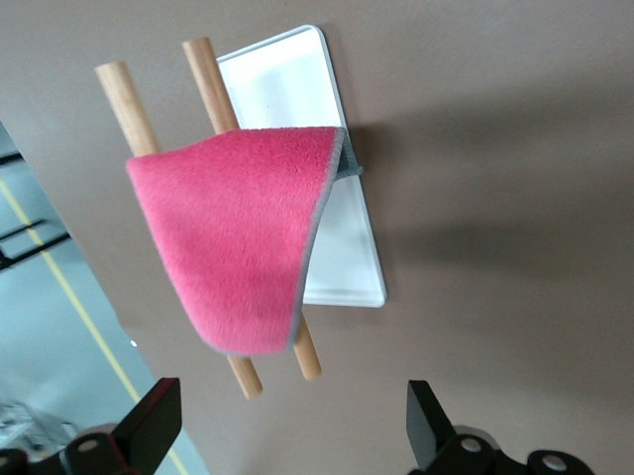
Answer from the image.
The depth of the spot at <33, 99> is 0.46 m.
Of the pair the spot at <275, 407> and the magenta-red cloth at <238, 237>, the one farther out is the spot at <275, 407>.
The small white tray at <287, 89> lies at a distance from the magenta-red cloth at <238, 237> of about 0.14 m.
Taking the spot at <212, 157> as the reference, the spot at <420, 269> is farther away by 0.12 m.
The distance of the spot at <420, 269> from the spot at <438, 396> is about 0.15 m.
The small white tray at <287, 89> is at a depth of 0.31 m.
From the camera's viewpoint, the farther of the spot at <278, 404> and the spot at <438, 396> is the spot at <278, 404>.
